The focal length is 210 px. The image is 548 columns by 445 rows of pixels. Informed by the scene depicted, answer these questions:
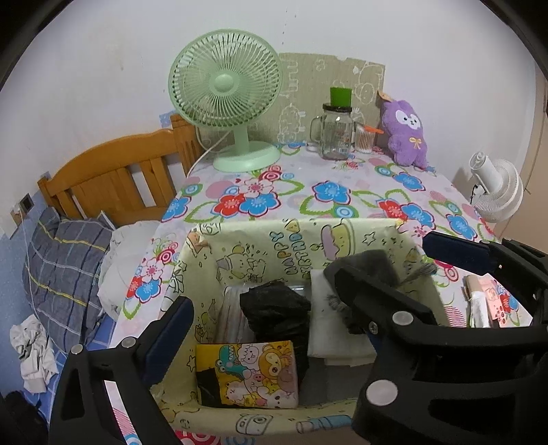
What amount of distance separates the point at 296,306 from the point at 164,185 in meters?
0.666

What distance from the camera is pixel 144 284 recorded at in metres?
0.250

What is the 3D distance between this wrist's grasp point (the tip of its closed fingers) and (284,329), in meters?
0.042

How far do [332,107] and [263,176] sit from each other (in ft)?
0.758

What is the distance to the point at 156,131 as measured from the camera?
0.504m

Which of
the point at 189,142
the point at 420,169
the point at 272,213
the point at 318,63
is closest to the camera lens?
the point at 272,213

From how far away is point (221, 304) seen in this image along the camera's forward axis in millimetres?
211

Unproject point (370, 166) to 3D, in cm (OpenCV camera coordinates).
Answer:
(23.4, -18.0, 46.7)

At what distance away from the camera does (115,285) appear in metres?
0.347

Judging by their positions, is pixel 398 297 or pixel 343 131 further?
pixel 343 131

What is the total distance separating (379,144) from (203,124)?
0.524 meters

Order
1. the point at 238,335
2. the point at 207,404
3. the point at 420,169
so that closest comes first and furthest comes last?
the point at 207,404 < the point at 238,335 < the point at 420,169

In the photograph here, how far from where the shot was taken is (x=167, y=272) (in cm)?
26.5

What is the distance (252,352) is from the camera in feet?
0.433

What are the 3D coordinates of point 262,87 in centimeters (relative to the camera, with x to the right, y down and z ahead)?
(-2.5, -27.9, 31.5)

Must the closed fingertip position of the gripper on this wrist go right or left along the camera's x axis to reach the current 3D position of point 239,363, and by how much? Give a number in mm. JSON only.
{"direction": "left", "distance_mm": 25}

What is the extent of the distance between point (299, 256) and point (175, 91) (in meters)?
0.380

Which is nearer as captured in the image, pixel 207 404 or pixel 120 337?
pixel 207 404

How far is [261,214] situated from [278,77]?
0.267 metres

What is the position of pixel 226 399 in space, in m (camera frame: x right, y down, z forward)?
(-0.035, 0.112, 0.113)

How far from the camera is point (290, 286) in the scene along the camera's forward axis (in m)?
0.223

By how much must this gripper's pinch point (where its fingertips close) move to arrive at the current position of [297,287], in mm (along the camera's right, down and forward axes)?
(24, 17, 92)

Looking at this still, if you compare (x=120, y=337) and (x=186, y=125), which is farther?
(x=186, y=125)

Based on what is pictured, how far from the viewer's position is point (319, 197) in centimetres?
37.3

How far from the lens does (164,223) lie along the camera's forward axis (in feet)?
1.139

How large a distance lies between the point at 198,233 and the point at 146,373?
0.132 meters

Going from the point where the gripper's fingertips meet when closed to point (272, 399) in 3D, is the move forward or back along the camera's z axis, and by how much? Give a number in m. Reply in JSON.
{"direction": "back", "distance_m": 0.019}
